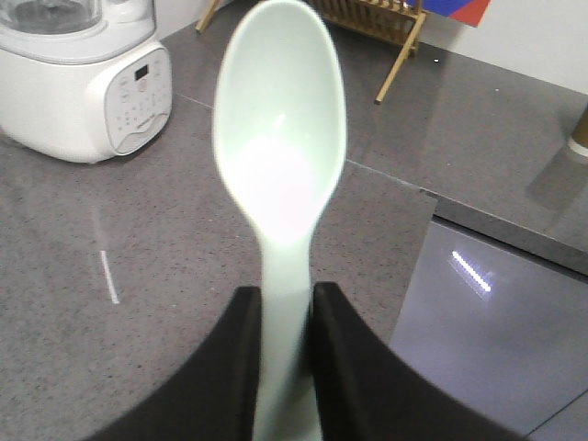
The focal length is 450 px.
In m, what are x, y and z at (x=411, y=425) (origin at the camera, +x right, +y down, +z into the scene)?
(0.017, 0.030, 0.061)

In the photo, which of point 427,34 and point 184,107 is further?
point 427,34

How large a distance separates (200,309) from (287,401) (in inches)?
15.84

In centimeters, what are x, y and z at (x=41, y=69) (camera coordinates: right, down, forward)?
(-28.3, -15.7, 53.1)

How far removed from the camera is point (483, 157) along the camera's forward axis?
81.1cm

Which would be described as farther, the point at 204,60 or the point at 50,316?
the point at 204,60

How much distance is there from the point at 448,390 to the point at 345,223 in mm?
430

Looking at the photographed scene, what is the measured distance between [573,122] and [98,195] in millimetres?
942

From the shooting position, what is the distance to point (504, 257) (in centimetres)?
73.6

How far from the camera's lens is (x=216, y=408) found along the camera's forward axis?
2.60 inches

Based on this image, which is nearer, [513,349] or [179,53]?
[513,349]

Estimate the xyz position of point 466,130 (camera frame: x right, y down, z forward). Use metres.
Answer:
(0.350, -0.139, 0.871)

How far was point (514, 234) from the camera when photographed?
2.296 feet

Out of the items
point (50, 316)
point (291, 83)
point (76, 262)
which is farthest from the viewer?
point (76, 262)

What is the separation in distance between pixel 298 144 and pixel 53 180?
0.562 metres

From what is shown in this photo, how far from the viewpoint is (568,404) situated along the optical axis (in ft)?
2.746

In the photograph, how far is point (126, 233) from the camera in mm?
566

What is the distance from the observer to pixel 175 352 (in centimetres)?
46.2

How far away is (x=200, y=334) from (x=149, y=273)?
102 mm

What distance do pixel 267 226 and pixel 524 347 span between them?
858 millimetres

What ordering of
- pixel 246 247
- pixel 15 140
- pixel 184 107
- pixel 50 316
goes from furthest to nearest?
1. pixel 184 107
2. pixel 15 140
3. pixel 246 247
4. pixel 50 316

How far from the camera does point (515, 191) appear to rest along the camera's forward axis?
749 millimetres

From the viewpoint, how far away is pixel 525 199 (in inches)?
29.05
